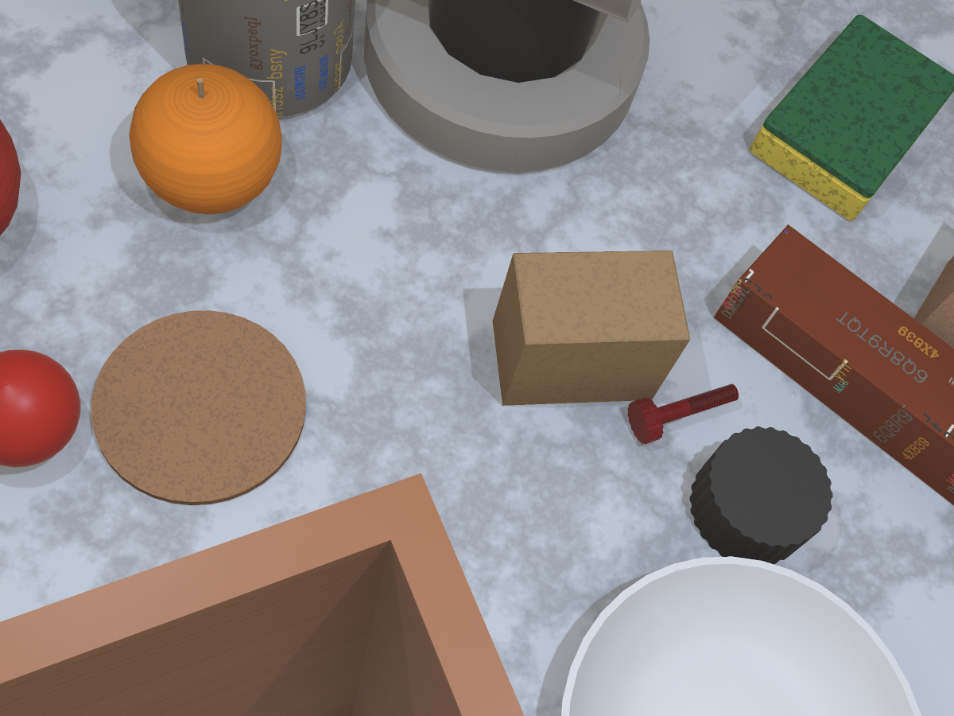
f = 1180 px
Tell me how far it is between the coaster @ (199, 407) and the sponge @ (853, 116). (Unit: cm)
34.6cm.
How far is it from the box @ (588, 326) over to the cap @ (761, 496)? (Unit: cm)
10.1cm.
Which lies at a shorter distance from the camera: the point at (18, 135) or the box @ (588, 326)?
The box @ (588, 326).
At what distance from the camera does the coaster @ (199, 407) appear? (Unit: cm)
49.7cm.
Which has the larger distance to the camera, the cap @ (761, 496) or the sponge @ (853, 116)?
The sponge.
Which is the more faraway one, the point at (318, 601) or the point at (680, 342)?
The point at (680, 342).
Please estimate how far the point at (746, 623) lies from the point at (18, 135). (Unit: cm)
39.2cm.
